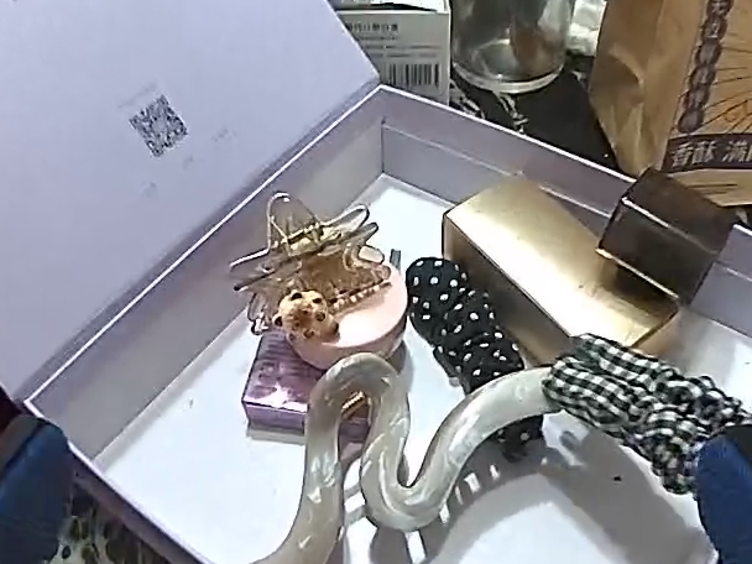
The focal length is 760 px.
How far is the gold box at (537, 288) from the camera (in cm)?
31.8
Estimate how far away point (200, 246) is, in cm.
29.6
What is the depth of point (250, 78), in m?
0.320
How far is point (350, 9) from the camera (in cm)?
39.6
